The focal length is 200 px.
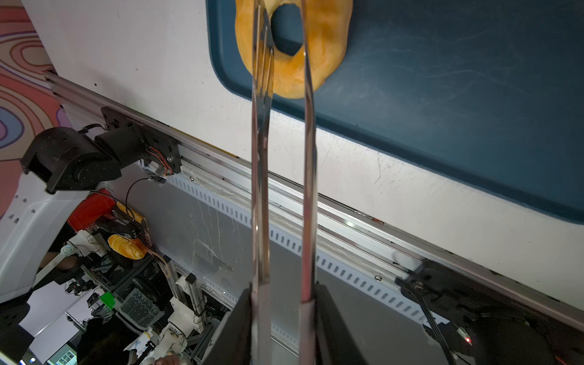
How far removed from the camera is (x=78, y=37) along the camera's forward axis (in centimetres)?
34.6

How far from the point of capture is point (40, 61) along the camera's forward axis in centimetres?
45.7

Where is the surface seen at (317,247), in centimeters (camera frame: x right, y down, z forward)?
(5.6, 9.6, 32.5)

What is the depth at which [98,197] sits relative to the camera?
0.623m

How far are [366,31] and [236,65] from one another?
0.458 ft

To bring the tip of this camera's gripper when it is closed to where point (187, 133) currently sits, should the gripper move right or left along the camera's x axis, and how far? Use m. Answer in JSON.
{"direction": "left", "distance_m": 0.159}

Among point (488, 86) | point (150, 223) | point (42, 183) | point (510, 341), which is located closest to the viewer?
point (488, 86)

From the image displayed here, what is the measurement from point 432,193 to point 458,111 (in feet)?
0.262

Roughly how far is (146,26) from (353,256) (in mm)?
409

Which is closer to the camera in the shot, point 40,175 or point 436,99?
point 436,99

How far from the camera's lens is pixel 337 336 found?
0.065 metres

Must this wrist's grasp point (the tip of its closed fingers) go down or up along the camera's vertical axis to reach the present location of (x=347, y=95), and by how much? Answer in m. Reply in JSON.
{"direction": "up", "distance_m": 0.128}

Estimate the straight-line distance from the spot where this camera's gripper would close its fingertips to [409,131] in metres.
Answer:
0.174

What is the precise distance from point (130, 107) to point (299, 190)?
346 mm

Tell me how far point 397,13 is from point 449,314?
1.046 ft

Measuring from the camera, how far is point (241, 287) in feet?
1.803

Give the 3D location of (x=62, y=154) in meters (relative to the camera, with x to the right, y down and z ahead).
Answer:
(-0.314, -0.038, 0.291)

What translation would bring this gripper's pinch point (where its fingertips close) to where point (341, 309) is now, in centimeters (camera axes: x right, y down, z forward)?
(11.0, 17.1, 28.8)

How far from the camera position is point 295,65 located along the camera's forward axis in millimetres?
178

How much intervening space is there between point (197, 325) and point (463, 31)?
1.050 meters

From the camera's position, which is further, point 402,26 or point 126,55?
point 126,55

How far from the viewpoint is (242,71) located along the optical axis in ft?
0.771

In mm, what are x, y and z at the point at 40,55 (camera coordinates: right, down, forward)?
(-537, -263, 452)

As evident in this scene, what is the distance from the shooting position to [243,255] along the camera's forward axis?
17.79 inches

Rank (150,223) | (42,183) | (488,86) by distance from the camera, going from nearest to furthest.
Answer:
(488,86) → (42,183) → (150,223)

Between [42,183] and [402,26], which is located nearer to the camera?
[402,26]

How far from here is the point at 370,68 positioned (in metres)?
0.176
